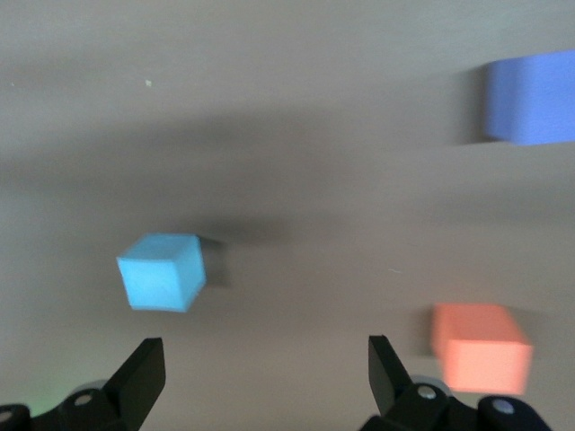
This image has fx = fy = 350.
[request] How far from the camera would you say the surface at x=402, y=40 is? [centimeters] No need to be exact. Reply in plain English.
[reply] The surface at x=402, y=40 sits 28 cm from the camera.
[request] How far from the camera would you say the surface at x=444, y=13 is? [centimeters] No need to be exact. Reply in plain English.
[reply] The surface at x=444, y=13 sits 27 cm from the camera.
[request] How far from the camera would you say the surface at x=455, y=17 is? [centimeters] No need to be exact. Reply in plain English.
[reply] The surface at x=455, y=17 sits 27 cm from the camera.
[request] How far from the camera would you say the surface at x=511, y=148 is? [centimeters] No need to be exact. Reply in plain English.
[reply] The surface at x=511, y=148 sits 30 cm from the camera.
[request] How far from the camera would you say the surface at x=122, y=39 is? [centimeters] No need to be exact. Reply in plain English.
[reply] The surface at x=122, y=39 sits 32 cm from the camera.
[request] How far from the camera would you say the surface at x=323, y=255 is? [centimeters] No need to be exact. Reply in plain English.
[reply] The surface at x=323, y=255 sits 37 cm from the camera.
